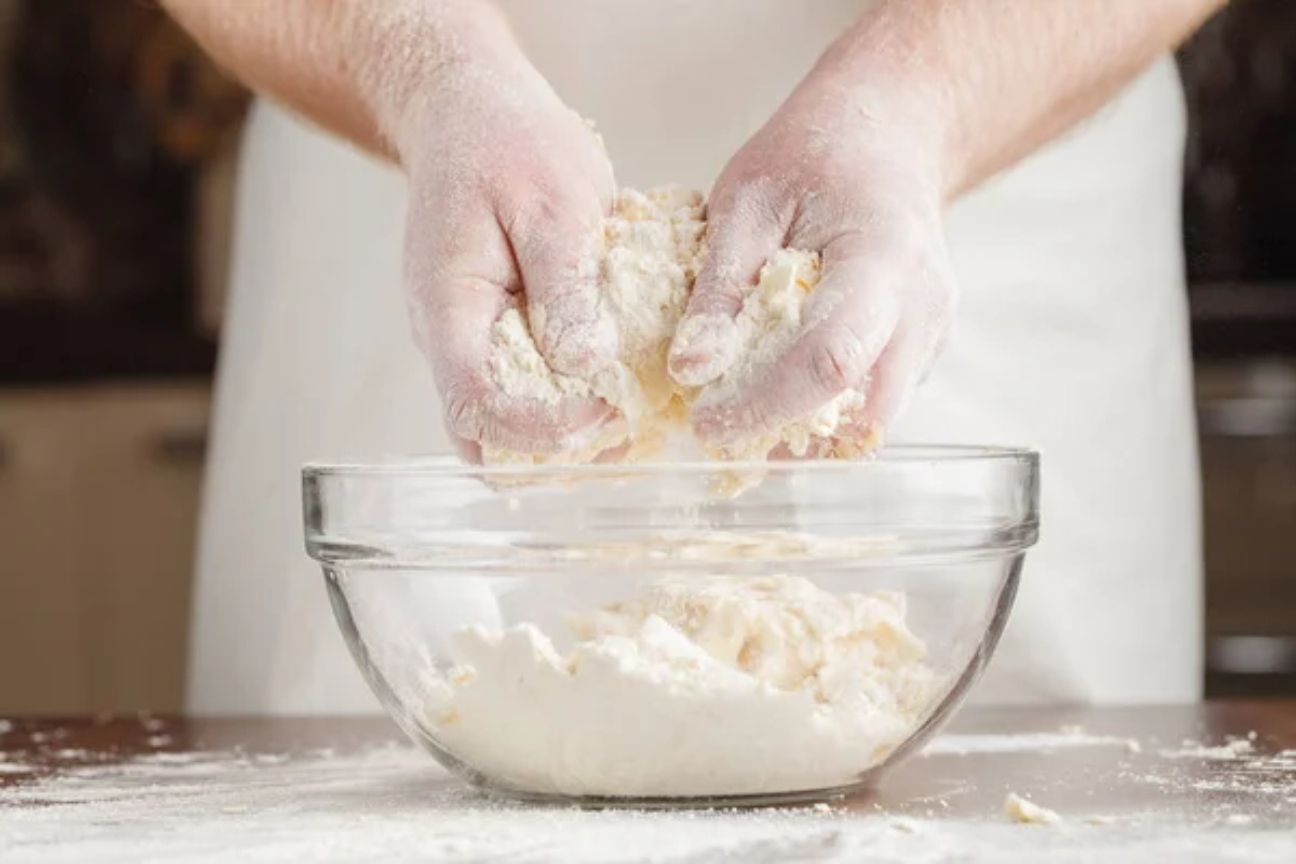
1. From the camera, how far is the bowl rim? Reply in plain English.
It's 907 millimetres away.
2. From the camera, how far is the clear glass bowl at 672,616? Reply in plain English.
It's 943 millimetres away.
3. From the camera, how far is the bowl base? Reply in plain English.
It's 941 millimetres away.
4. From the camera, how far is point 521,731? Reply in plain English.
It's 939 millimetres away.
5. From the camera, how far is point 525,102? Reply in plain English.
It's 1006 millimetres away.
